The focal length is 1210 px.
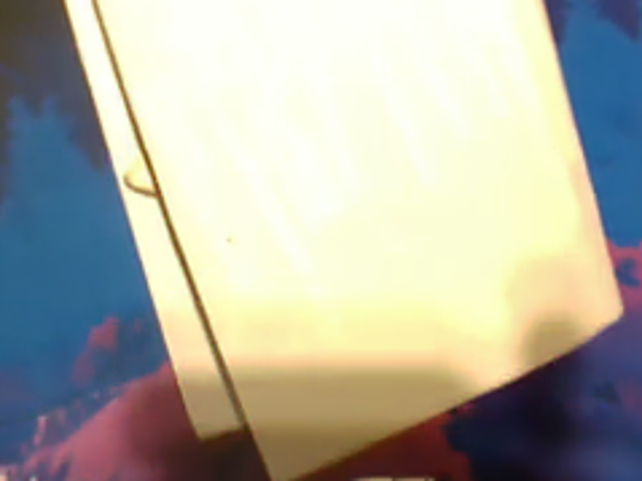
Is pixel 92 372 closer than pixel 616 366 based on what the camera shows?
Yes

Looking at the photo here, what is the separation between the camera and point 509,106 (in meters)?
0.39

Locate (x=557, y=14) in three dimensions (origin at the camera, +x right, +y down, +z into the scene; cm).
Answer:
(7.7, -7.4, 40.7)

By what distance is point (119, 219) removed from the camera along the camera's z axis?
0.39 m

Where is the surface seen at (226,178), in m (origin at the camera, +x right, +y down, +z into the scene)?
(-0.027, -0.018, 0.343)

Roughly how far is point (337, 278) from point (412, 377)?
3.6 centimetres

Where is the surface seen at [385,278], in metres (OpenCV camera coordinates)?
(0.019, 0.011, 0.358)

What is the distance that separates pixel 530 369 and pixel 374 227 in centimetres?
6.5

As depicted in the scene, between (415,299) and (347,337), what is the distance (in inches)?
0.99

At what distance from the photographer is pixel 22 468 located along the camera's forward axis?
385 mm

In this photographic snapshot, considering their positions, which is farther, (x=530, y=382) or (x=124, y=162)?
(x=530, y=382)

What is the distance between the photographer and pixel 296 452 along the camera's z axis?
0.34 m

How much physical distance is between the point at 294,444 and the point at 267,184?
0.242ft

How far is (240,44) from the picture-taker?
348mm

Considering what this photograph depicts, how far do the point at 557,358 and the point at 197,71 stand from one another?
5.54 inches

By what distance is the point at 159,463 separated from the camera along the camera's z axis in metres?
0.39

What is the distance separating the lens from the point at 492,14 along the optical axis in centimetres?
39.5

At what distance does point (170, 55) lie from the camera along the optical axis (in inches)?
13.36

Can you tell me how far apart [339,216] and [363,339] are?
0.04 meters

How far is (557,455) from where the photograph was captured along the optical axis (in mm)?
414

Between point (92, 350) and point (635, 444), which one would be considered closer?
point (92, 350)
